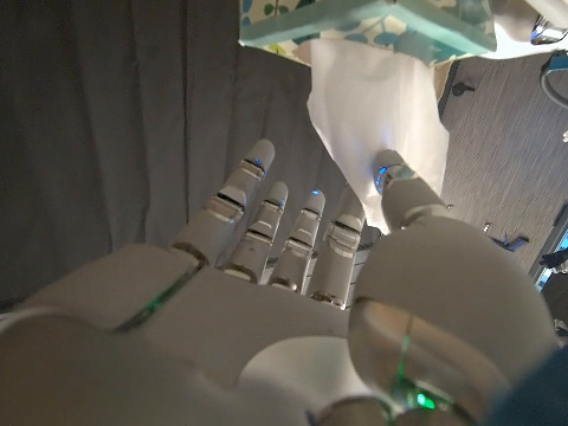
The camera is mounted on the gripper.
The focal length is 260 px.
From the viewpoint of this photo, the spot at pixel (361, 60) is 11.8cm away.
The difference in camera distance, the spot at pixel (459, 181) minus the spot at pixel (407, 77), is 159.6cm.
From the viewpoint of this photo, the spot at pixel (540, 139) is 140.7cm away.
The direct distance between the spot at pixel (88, 234) and the spot at pixel (540, 139) works out to 216.1cm.
Of the spot at pixel (97, 149) and the spot at pixel (501, 179), the one sitting further away is the spot at pixel (501, 179).
The depth of the spot at pixel (88, 234) is 65.9cm.
